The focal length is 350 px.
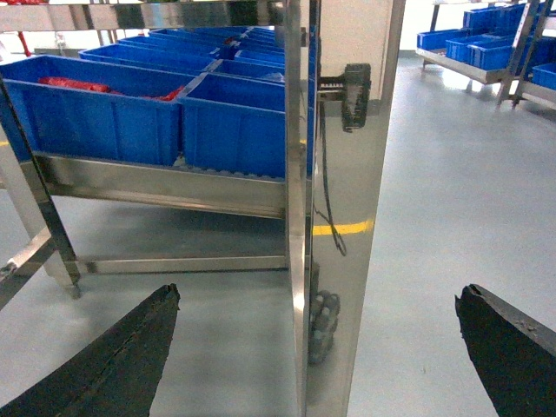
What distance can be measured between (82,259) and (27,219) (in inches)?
6.59

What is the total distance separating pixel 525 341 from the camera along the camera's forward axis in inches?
2.88

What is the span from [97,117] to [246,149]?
13.89 inches

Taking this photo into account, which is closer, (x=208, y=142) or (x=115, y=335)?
(x=115, y=335)

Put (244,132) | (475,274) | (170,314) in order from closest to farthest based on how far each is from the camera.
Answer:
(170,314) < (244,132) < (475,274)

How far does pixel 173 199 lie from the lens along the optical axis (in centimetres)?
88.2

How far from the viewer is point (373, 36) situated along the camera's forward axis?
0.507 feet

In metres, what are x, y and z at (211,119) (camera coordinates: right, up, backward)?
(-0.172, 0.231, -0.828)

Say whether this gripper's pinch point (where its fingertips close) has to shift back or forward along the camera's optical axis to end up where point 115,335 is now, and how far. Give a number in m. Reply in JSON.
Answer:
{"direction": "back", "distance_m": 0.022}

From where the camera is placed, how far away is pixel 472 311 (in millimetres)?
91

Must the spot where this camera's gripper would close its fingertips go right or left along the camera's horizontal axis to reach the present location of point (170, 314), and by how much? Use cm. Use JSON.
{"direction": "left", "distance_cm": 4.1}

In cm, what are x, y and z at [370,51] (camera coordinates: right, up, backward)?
(4.0, 7.5, -15.8)

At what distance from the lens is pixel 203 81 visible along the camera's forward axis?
39.46 inches

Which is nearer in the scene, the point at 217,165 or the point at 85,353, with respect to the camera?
the point at 85,353

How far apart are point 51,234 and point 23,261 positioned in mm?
96

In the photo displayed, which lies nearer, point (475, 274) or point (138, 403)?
point (138, 403)

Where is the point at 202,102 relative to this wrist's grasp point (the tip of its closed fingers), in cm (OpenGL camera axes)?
(-19.5, 28.4, -69.8)

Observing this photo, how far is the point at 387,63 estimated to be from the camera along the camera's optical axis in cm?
16.2

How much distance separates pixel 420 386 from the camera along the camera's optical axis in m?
0.703

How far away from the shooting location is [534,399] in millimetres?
72

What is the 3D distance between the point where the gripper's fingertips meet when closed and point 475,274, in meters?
1.053

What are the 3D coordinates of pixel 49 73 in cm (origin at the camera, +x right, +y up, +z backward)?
(-70.3, 42.9, -103.6)

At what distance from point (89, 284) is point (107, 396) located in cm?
100.7

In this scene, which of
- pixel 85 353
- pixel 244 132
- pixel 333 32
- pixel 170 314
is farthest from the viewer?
pixel 244 132

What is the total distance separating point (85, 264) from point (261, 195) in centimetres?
50.7

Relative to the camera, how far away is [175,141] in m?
0.867

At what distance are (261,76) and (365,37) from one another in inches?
53.85
